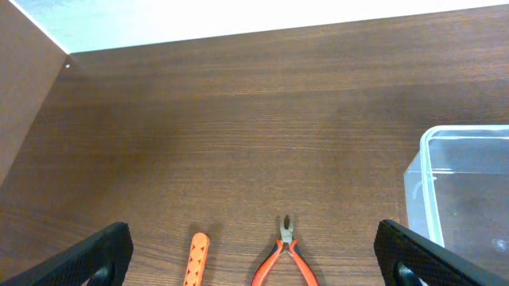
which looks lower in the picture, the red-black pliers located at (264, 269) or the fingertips In the picture, the red-black pliers located at (264, 269) appears lower than the fingertips.
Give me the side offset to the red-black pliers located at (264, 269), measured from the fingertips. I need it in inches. It comes to 0.4 in right.
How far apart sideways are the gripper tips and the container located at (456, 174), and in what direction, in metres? 0.249 m right.
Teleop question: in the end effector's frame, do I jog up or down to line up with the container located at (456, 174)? Move the gripper down.
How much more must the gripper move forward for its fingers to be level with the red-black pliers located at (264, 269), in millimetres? Estimated 140 mm.
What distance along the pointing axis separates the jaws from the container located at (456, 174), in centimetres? 19.7 cm more.
